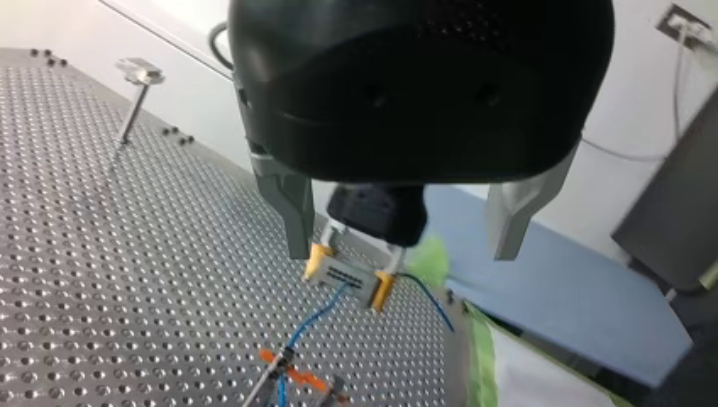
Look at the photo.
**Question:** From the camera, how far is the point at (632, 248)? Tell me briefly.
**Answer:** It's 1.37 meters away.

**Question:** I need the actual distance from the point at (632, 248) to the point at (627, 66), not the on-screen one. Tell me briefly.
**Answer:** I get 0.48 meters.

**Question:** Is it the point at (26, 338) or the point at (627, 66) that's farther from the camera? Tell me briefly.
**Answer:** It's the point at (627, 66).

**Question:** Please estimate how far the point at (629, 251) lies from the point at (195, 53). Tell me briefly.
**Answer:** Straight line: 1.24 meters.

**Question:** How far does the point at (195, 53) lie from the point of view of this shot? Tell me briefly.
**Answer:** About 1.28 meters from the camera.

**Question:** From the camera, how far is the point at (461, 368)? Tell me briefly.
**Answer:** Close to 0.65 meters.

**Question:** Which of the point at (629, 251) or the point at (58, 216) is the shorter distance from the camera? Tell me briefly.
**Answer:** It's the point at (58, 216).

